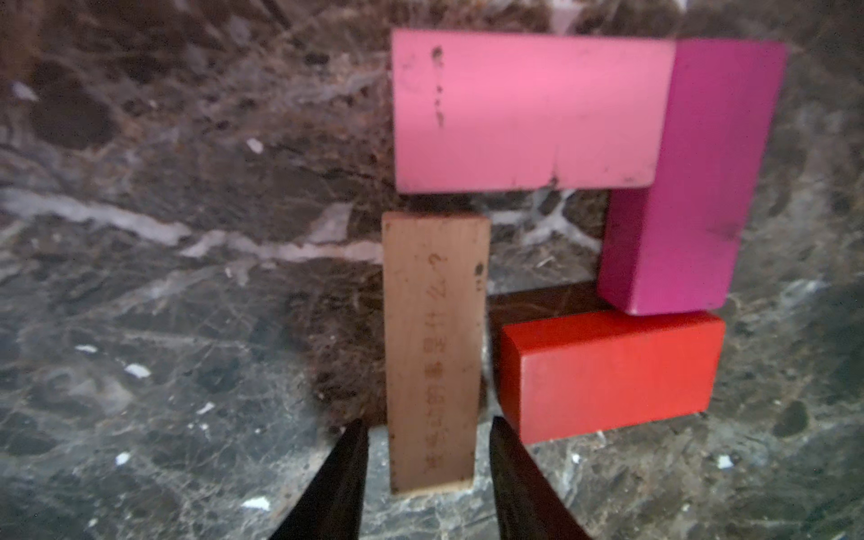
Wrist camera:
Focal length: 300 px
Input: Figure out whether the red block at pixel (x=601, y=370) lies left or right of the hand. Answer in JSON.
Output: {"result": "right"}
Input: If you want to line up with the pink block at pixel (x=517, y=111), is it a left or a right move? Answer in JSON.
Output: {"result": "right"}
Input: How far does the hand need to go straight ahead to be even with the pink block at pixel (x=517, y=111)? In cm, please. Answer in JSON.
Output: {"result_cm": 0.7}
